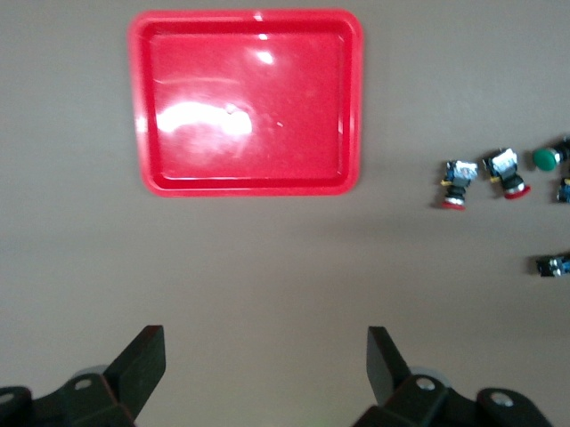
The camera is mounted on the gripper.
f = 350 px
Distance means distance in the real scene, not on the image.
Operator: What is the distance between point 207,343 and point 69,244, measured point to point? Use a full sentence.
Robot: The distance from point 207,343 to point 69,244 is 29.0 cm.
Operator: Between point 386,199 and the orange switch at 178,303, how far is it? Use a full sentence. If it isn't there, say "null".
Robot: null
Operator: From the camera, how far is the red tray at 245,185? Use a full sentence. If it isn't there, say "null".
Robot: The camera's distance to the red tray at 245,185 comes out to 54.4 cm.
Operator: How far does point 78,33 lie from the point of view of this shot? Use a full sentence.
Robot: Looking through the camera, point 78,33 is about 50.9 cm away.
